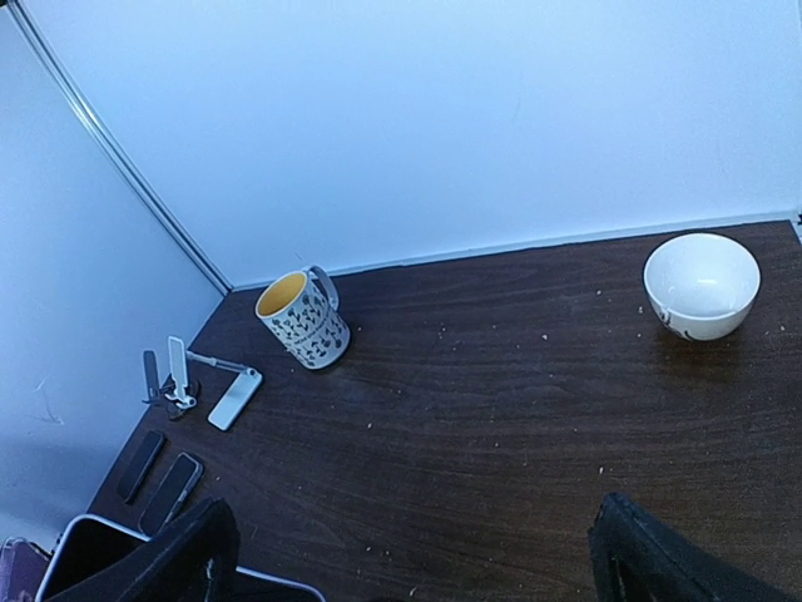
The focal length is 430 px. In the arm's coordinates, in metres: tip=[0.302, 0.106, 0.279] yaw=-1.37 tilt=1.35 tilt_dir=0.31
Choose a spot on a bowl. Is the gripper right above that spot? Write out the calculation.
Bowl: at (699, 276)
Where the gripper would land: below the image
Gap right in the image ≈ 0.226 m
Gap up in the image ≈ 0.270 m
Image right, in the arm's axes = (cos(yaw), sin(yaw)) = (cos(-1.37), sin(-1.37)) = (0.199, -0.980)
Image up, in the arm's axes = (-sin(yaw), cos(yaw)) = (0.980, 0.199)
Move = gap right × image right + gap up × image up = 0.226 × (0.199, -0.980) + 0.270 × (0.980, 0.199) = (0.310, -0.168) m
Target = tip + move = (0.302, 0.106) + (0.310, -0.168) = (0.612, -0.062) m
Length of the move = √(0.310² + (-0.168)²) = 0.353 m
Lined up (within 0.02 m)? 0.353 ≥ 0.02, so no
